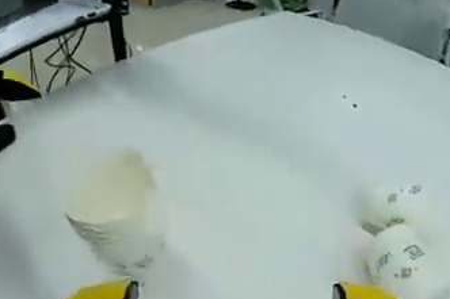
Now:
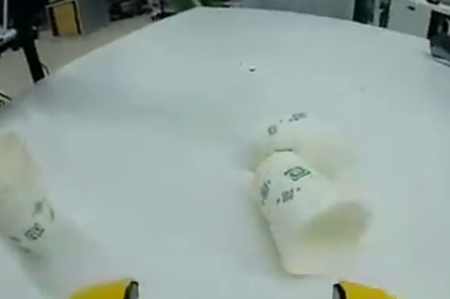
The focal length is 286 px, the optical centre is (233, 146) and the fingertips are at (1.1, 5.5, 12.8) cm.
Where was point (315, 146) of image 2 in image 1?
[421, 220]
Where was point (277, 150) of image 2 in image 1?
[394, 220]
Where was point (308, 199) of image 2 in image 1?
[421, 280]
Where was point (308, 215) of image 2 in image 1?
[419, 294]
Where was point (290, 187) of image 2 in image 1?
[409, 265]
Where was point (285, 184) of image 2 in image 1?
[404, 261]
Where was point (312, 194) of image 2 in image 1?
[424, 275]
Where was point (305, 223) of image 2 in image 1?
out of view
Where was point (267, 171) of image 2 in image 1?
[388, 241]
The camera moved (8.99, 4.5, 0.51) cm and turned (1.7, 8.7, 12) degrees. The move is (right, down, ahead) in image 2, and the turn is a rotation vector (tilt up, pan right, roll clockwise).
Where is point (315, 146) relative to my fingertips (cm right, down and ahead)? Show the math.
Match in image 1: (421, 220)
Lens distortion: too large to triangulate
Estimated depth ≈ 25.0 cm
Right of the camera = (x − centre x) × depth ÷ focal length = (315 − 233) × 25.0 ÷ 286 = 7.2 cm
Down from the camera = (y − centre y) × depth ÷ focal length = (146 − 146) × 25.0 ÷ 286 = 0.0 cm
Offset = (right, down, depth) − fingertips = (7.2, 0.0, 25.0) − (1.1, 5.5, 12.8) = (6.1, -5.5, 12.2) cm
Would the fingertips close on that exact spot? no
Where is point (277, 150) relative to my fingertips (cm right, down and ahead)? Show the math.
Match in image 1: (394, 220)
Lens distortion: too large to triangulate
Estimated depth ≈ 26.5 cm
Right of the camera = (x − centre x) × depth ÷ focal length = (277 − 233) × 26.5 ÷ 286 = 4.1 cm
Down from the camera = (y − centre y) × depth ÷ focal length = (150 − 146) × 26.5 ÷ 286 = 0.4 cm
Offset = (right, down, depth) − fingertips = (4.1, 0.4, 26.5) − (1.1, 5.5, 12.8) = (3.0, -5.1, 13.7) cm
Would the fingertips close on that exact spot? no
